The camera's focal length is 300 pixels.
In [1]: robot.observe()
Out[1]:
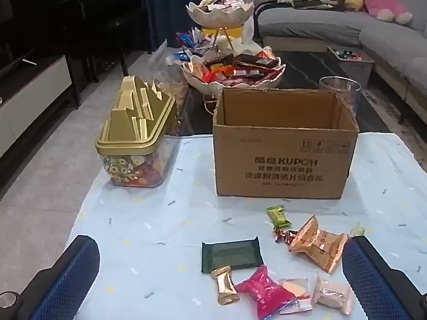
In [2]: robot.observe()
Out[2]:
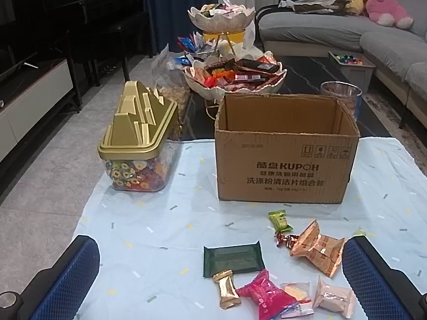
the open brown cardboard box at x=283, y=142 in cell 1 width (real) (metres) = 0.228
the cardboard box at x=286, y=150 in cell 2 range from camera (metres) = 0.454
